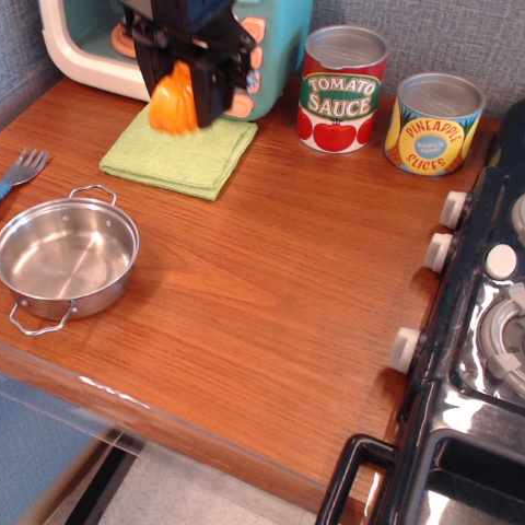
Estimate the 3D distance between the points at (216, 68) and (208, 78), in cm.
0.7
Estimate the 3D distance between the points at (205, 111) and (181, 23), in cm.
5.6
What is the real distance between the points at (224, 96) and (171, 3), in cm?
7.2
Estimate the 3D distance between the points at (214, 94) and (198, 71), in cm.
1.7
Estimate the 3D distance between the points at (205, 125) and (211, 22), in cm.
6.4
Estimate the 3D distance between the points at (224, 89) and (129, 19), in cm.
7.3
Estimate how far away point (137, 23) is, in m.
0.41
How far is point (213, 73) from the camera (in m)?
0.38
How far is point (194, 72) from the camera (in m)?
0.38
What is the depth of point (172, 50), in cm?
39.9
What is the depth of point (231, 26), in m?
0.37
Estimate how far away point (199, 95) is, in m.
0.39
